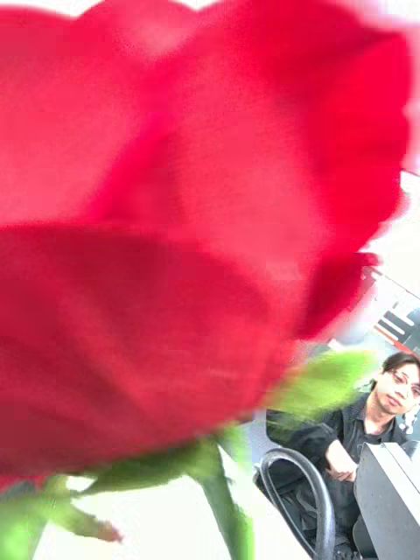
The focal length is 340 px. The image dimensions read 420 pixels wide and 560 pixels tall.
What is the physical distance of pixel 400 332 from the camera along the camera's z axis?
529.7cm
